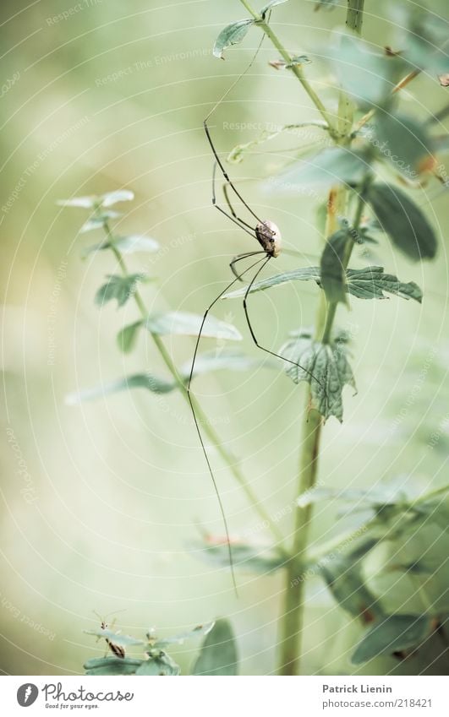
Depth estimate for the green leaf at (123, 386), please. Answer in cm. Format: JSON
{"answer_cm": 17.4}
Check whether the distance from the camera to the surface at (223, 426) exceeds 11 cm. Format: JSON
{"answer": true}
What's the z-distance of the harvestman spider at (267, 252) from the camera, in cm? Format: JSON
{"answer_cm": 17.3}
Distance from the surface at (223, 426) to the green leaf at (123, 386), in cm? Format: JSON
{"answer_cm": 3.0}
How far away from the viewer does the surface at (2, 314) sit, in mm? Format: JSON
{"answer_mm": 190}
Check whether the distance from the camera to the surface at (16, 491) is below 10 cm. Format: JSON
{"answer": false}
